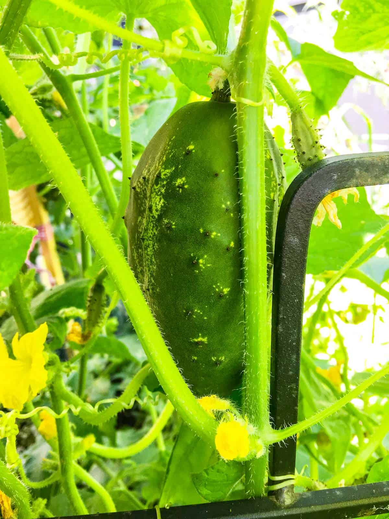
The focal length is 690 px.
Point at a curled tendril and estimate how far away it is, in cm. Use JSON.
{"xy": [90, 57], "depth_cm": 25.1}
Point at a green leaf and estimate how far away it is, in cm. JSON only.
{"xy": [72, 145], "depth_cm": 36.0}
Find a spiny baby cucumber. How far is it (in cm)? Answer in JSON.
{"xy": [197, 237], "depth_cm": 24.1}
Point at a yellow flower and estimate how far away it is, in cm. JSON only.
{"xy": [332, 207], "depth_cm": 25.1}
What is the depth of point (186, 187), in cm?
24.2
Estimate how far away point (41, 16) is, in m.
0.293
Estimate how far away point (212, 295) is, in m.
0.243
